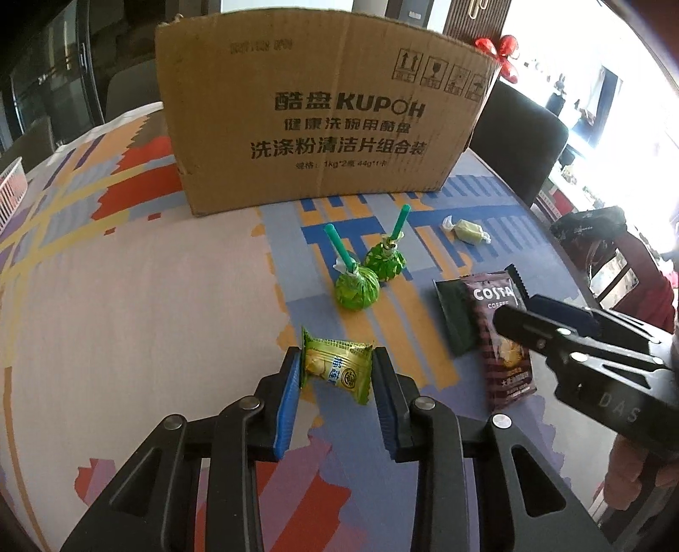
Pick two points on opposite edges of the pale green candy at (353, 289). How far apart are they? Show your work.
True span ≈ 2.6 cm
Endpoints: (336, 299), (377, 278)
Apparent span = √((377 - 336)² + (299 - 278)²) = 46 px
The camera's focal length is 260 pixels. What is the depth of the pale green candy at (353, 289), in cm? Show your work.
Distance = focal length · true span / apparent span = 260 · 2.6 / 46 = 14.7 cm
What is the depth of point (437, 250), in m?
0.194
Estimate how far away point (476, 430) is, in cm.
6.5
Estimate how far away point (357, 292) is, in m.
0.142
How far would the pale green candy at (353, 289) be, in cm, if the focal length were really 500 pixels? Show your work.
Distance = focal length · true span / apparent span = 500 · 2.6 / 46 = 28.3 cm
